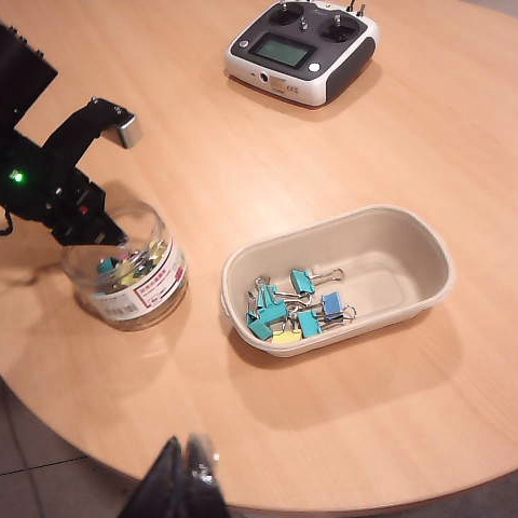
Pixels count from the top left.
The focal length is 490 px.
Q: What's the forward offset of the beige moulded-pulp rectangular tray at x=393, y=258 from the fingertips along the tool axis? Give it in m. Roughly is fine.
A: 0.34 metres
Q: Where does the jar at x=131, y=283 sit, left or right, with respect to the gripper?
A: left
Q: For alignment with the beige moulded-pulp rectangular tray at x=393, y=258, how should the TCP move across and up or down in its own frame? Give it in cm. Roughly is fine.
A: 16 centimetres to the right and 16 centimetres down
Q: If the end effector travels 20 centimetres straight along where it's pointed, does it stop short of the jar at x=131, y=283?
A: yes
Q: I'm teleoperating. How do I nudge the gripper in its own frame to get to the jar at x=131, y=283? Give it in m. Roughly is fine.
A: 0.08 metres to the left, 0.15 metres down and 0.28 metres forward
